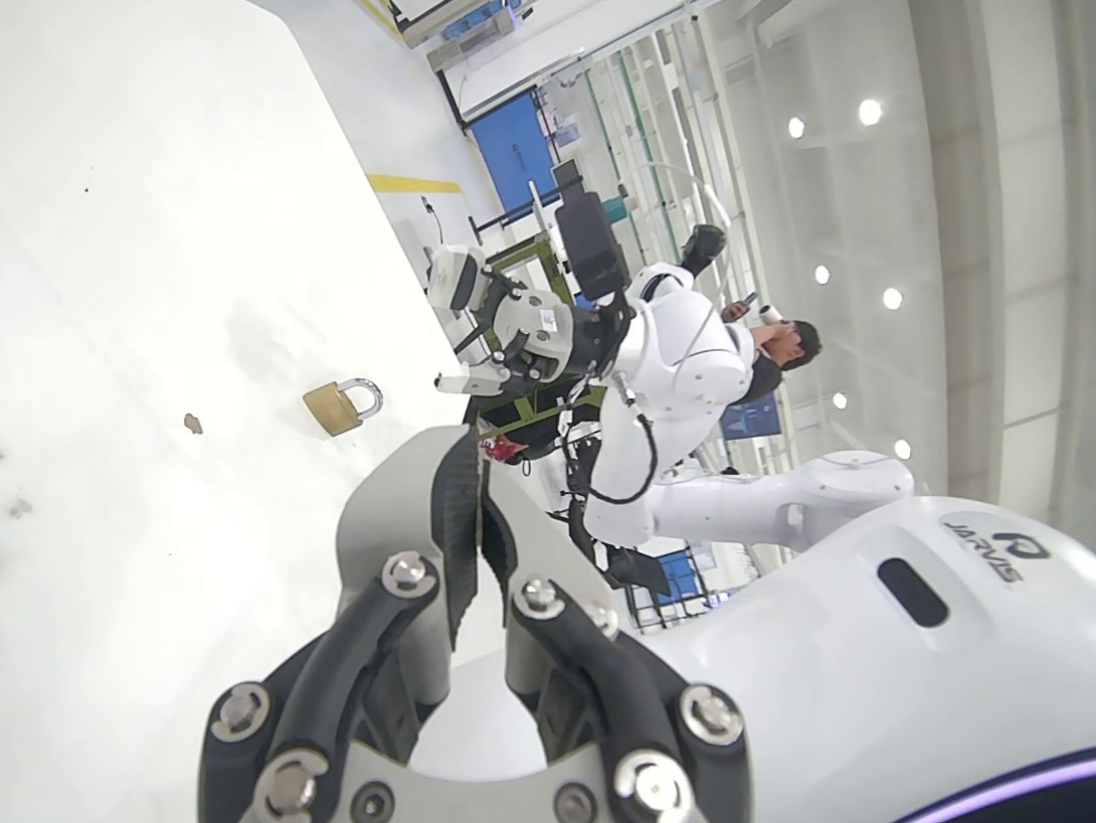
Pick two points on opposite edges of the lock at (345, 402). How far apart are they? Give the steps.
True size ≈ 4.2 cm
Opposite edges: (335, 381), (356, 427)
Apparent size = √((356 - 335)² + (427 - 381)²) = 51 px
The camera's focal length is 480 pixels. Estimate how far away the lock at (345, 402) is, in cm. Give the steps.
Distance from the camera = focal length · true size / apparent size = 480 · 4.2 / 51 = 39.5 cm
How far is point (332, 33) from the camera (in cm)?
273.9
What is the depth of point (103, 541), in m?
0.221
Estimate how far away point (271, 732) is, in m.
0.071
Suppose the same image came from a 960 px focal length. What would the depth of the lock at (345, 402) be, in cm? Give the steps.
Distance from the camera = focal length · true size / apparent size = 960 · 4.2 / 51 = 79.1 cm
